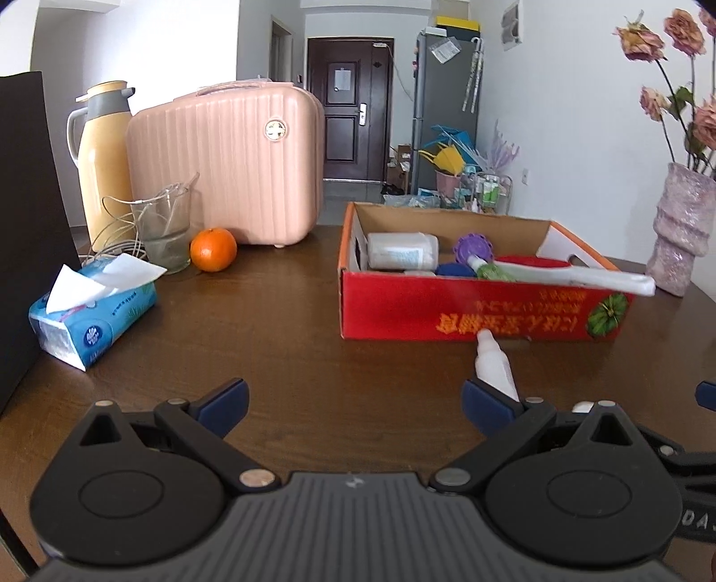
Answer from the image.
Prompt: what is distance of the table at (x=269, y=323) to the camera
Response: 12.8 in

